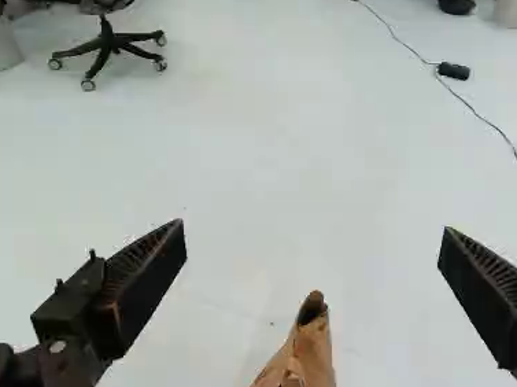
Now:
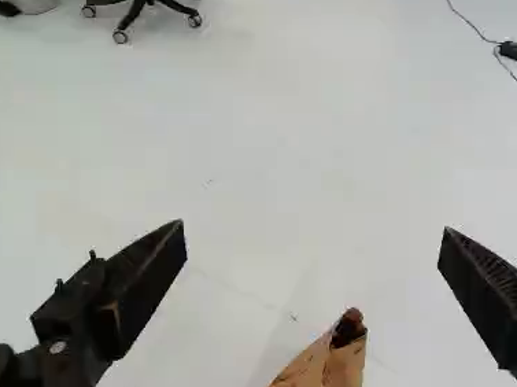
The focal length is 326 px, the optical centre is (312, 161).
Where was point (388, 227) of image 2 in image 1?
[352, 232]
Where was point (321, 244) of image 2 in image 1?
[292, 254]
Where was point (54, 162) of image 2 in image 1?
[29, 206]
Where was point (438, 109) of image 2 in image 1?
[388, 125]
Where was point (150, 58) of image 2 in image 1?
[118, 102]
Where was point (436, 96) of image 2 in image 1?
[386, 114]
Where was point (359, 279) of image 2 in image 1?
[329, 280]
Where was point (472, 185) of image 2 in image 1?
[423, 188]
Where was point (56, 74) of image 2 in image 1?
[26, 124]
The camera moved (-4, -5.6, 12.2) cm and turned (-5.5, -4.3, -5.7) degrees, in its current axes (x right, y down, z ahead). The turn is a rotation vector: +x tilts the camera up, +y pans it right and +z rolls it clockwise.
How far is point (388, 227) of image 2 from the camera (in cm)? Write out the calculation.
In image 1: (352, 232)
Lens distortion: small
Without the rotation = (352, 232) rotated by (5.5, 4.3, 5.7) degrees = (370, 205)
Disparity in y = 205 − 227 = -22 px
Pixels from centre = 205 − 161 = 44 px
Depth = (focal length × move down − pixels from centre × move ahead) / disparity = (326 × (-5.6) − 44 × 12.2) / (-22) = (-1825.6 − 536.8) / (-22) = -2362.4 / (-22) = 107.4 cm
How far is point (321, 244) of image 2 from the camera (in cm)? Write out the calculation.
In image 1: (292, 254)
Lens distortion: small
Without the rotation = (292, 254) rotated by (5.5, 4.3, 5.7) degrees = (309, 220)
Disparity in y = 220 − 244 = -24 px
Pixels from centre = 220 − 161 = 59 px
Depth = (focal length × move down − pixels from centre × move ahead) / disparity = (326 × (-5.6) − 59 × 12.2) / (-24) = (-1825.6 − 719.8) / (-24) = -2545.4 / (-24) = 106.1 cm
